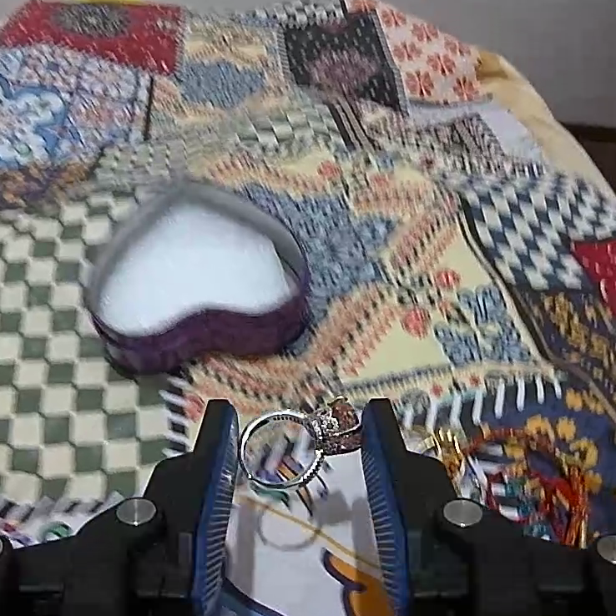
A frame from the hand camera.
1. To slide the purple heart-shaped fabric-sided box near x=200, y=274 away from the centre of the photo, which side of it should you push on, left or right?
right
2. To push the purple heart-shaped jewelry box near x=200, y=330 out of the shot without it ever being centred, should the camera turn right or left?
right
3. Could the gripper sweep through the whole right half of the photo and hit the part of the purple heart-shaped fabric-sided box near x=200, y=274?
no
